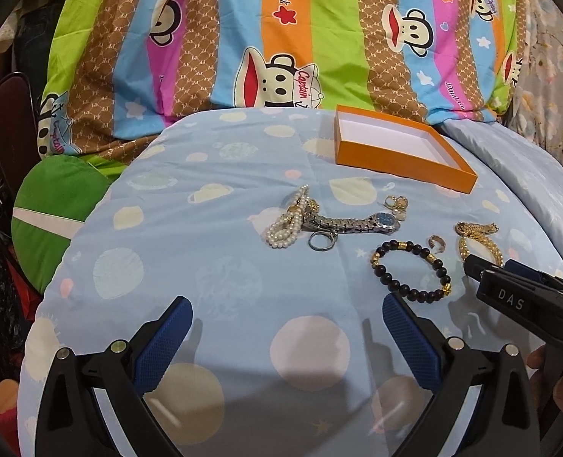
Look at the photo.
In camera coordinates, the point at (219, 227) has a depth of 18.9 cm.
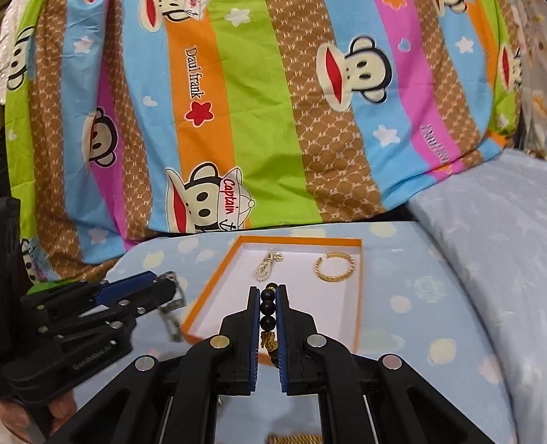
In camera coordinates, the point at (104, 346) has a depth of 8.5 cm.
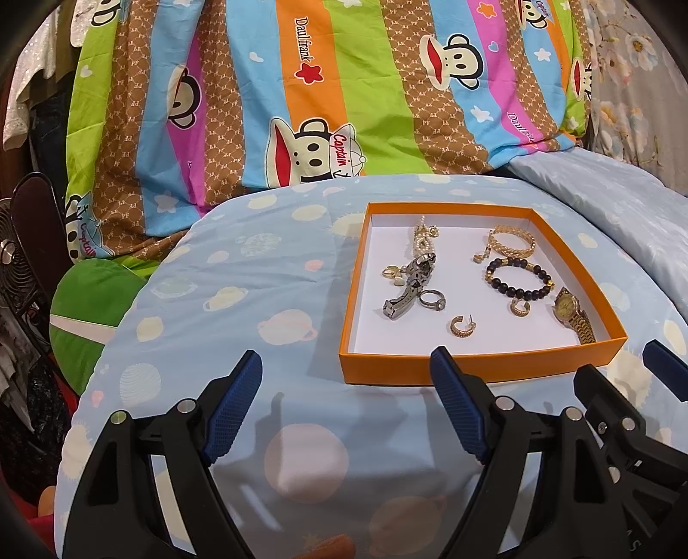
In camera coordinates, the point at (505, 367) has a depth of 12.4 cm.
